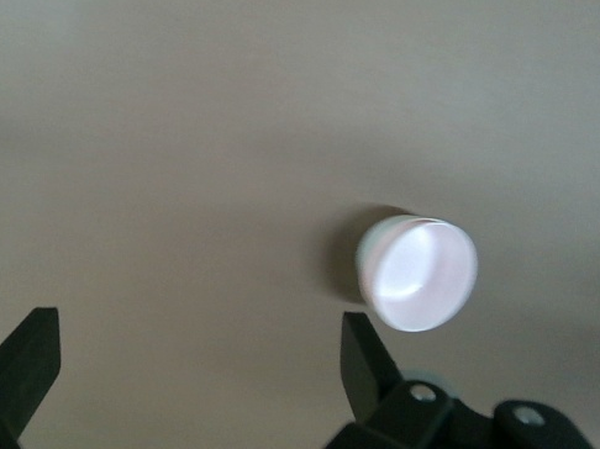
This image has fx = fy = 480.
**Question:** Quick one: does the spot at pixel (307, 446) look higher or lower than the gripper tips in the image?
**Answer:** In the image, the spot at pixel (307, 446) appears lower than the gripper tips.

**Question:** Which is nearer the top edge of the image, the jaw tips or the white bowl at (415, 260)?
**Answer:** The white bowl at (415, 260) is closer to the top edge than the jaw tips.

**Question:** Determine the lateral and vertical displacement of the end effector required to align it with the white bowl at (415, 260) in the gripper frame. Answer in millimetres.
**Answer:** Move 199 mm right and 71 mm down.

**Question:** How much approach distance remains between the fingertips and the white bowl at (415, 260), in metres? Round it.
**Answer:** 0.32 m along the approach axis.

